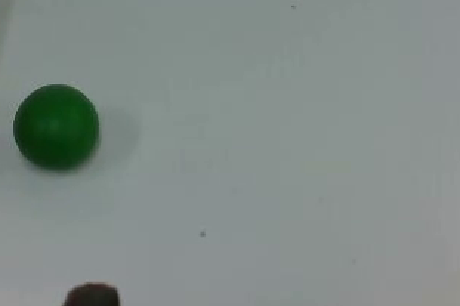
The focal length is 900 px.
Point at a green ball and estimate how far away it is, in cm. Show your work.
Pixel: (53, 121)
Opposite edges: (14, 127), (98, 127)
Apparent size = 98 - 14 = 84 px
True size: about 4.3 cm
Distance = focal length * true size / apparent size = 900 * 4.3 / 84 = 46.1 cm
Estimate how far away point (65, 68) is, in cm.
52.0
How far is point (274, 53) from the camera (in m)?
0.524
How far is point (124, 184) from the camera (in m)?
0.466
